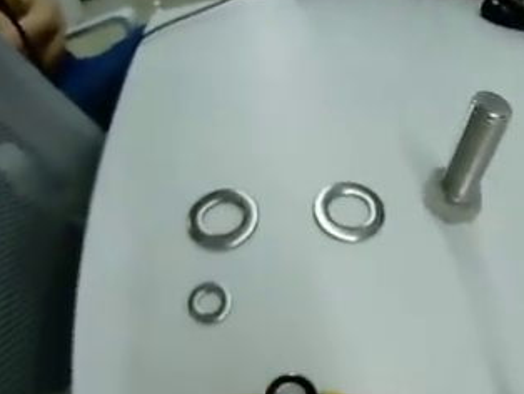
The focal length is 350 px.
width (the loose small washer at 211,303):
2 centimeters.
